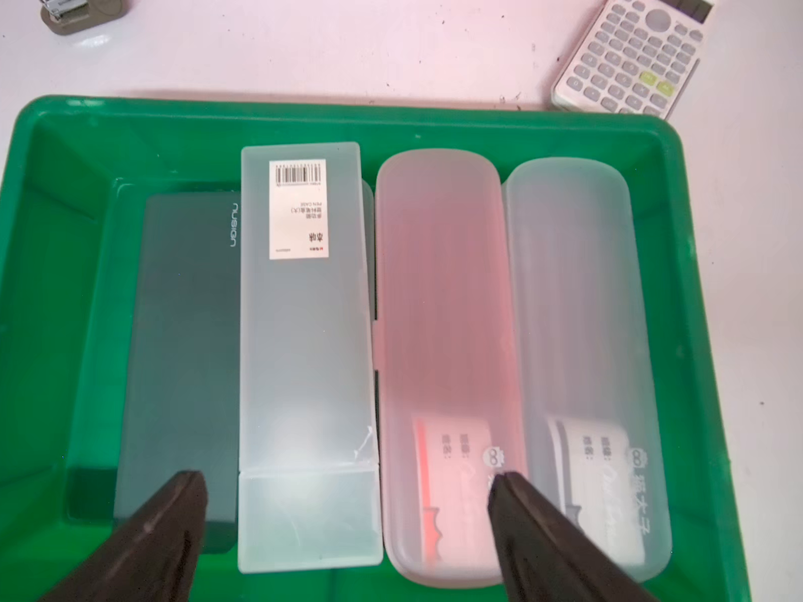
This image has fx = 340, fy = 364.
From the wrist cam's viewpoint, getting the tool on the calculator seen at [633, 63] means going up.
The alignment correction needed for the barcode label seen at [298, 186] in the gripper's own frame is 3.8 cm to the left and 5.5 cm up.
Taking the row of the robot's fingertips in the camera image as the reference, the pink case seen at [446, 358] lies above it.
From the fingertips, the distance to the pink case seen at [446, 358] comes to 10.5 cm.
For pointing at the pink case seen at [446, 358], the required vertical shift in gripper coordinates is down.
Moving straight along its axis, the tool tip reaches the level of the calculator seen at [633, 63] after 24.9 cm.
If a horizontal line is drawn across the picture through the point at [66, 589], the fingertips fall above it.
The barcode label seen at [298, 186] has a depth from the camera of 20.2 cm.
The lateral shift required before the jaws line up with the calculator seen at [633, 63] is 20.9 cm to the right.
